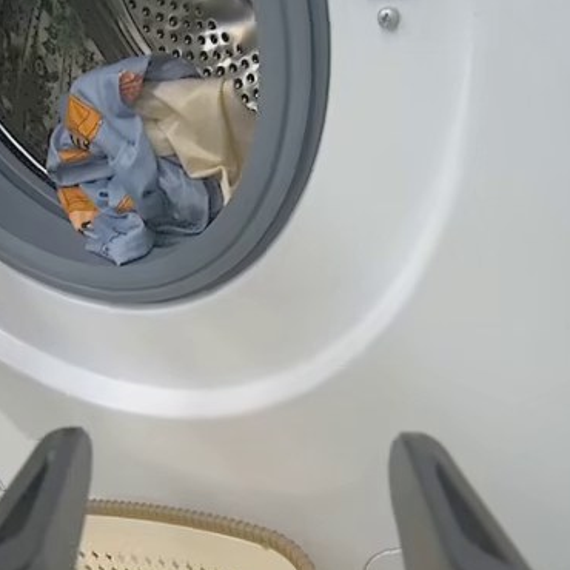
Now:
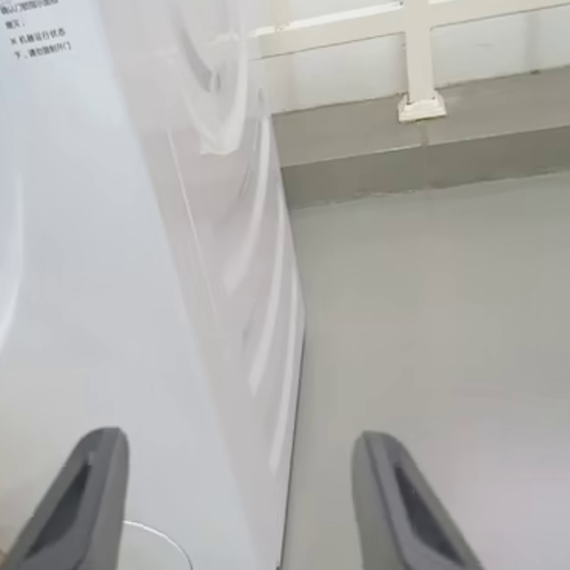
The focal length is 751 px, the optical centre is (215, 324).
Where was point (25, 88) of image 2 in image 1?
[513, 1]
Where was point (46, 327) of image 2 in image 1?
[447, 320]
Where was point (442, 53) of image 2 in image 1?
out of view
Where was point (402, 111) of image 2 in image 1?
out of view
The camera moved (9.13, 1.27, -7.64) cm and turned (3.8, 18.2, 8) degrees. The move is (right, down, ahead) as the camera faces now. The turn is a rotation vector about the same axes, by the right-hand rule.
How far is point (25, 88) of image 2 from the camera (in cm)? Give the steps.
Match in image 1: (513, 1)
Lens distortion: small
Without the rotation = (513, 1) rotated by (-3.8, -18.2, -8) degrees = (217, 57)
Parallax in x = 217 − 25 = 192 px
Pixels from centre = 217 − 215 = 2 px
Depth = (focal length × move right − pixels from centre × move ahead) / parallax = (751 × 9.13 − 2 × (-7.64)) / 192 = (6856.63 − (-15.28)) / 192 = 6871.91 / 192 = 35.8 cm
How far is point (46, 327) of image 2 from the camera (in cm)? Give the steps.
Match in image 1: (447, 320)
Lens distortion: small
Without the rotation = (447, 320) rotated by (-3.8, -18.2, -8) degrees = (203, 355)
Parallax in x = 203 − 46 = 157 px
Pixels from centre = 203 − 215 = -12 px
Depth = (focal length × move right − pixels from centre × move ahead) / parallax = (751 × 9.13 − (-12) × (-7.64)) / 157 = (6856.63 − 91.68) / 157 = 6764.95 / 157 = 43.1 cm
